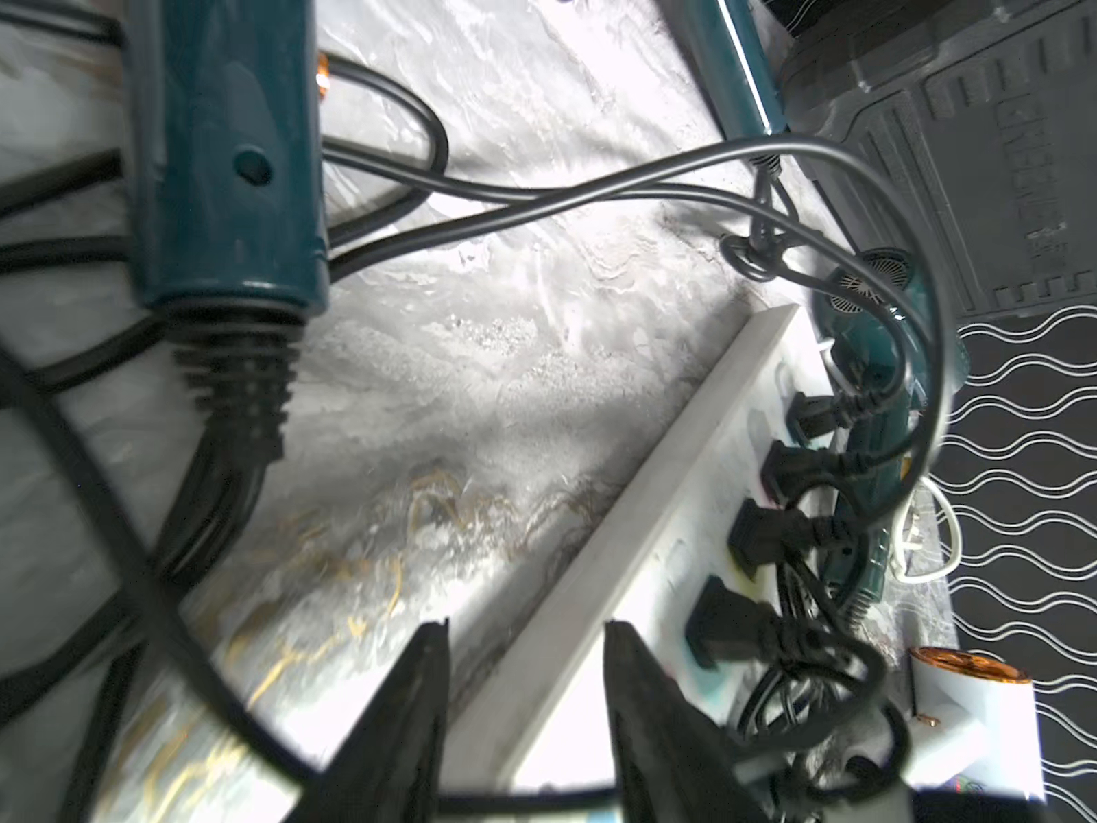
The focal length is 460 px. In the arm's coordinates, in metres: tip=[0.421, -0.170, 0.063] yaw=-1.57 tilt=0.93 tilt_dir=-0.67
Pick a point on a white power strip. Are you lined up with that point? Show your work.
White power strip: at (527, 738)
Where the gripper would land if it went straight down: (417, 605)
Gap right in the image ≈ 0.018 m
Gap up in the image ≈ -0.028 m
Image right, in the arm's axes = (cos(yaw), sin(yaw)) = (cos(-1.57), sin(-1.57)) = (0.001, -1.000)
Image up, in the arm's axes = (-sin(yaw), cos(yaw)) = (1.000, 0.001)
Move = gap right × image right + gap up × image up = 0.018 × (0.001, -1.000) + (-0.028) × (1.000, 0.001) = (-0.028, -0.018) m
New position = tip + move = (0.421, -0.170) + (-0.028, -0.018) = (0.393, -0.188) m
Length of the move = √((-0.028)² + (-0.018)²) = 0.033 m
Lined up (within 0.02 m)? 0.033 ≥ 0.02, so no
